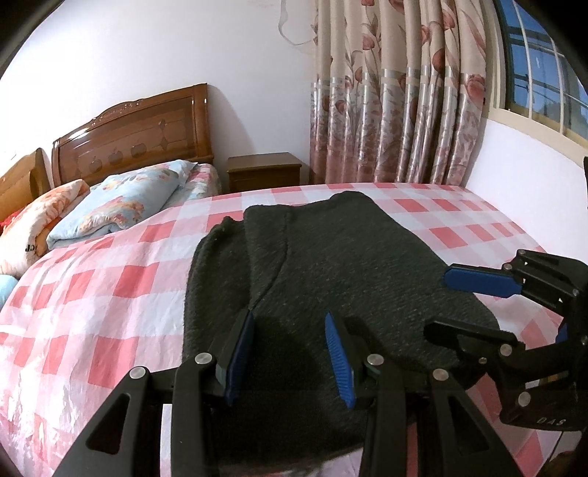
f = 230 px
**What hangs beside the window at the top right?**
A floral curtain

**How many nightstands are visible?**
One

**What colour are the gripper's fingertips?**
The gripper's fingertips are blue.

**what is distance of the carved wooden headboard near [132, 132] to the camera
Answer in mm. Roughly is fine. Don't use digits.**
One thousand one hundred thirty-seven millimetres.

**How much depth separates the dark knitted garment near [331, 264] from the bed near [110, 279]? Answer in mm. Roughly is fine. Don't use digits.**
Fifty-two millimetres.

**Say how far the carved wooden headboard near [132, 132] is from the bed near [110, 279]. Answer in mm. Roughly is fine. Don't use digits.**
One thousand five hundred fifty-seven millimetres.

